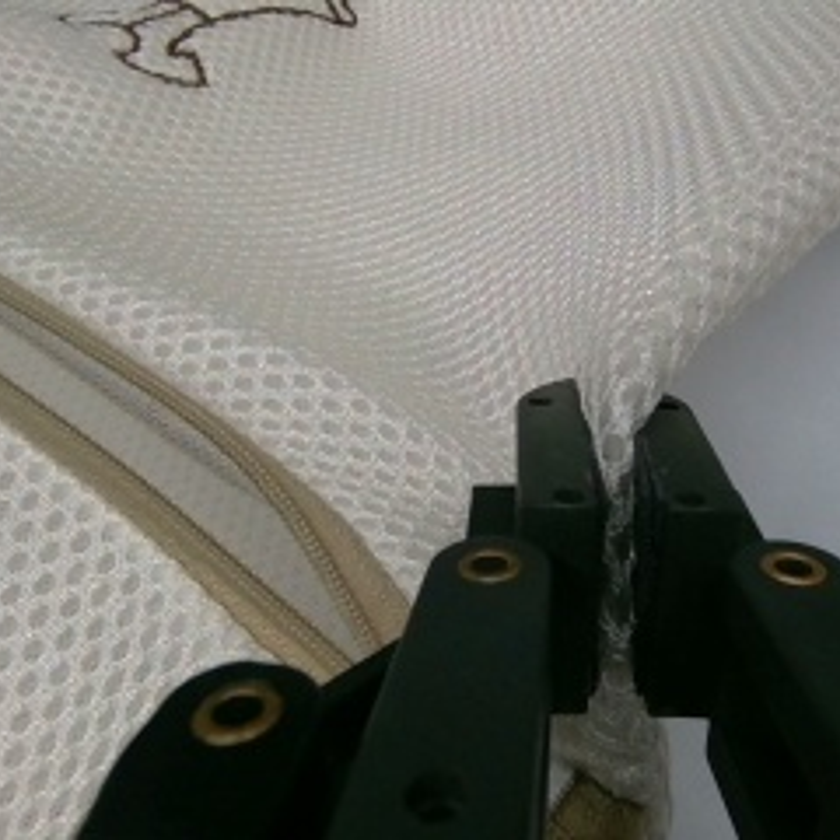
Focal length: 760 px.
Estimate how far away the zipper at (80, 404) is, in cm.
11.2
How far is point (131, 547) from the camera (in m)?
0.104
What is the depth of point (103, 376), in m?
0.123
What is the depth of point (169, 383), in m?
0.117
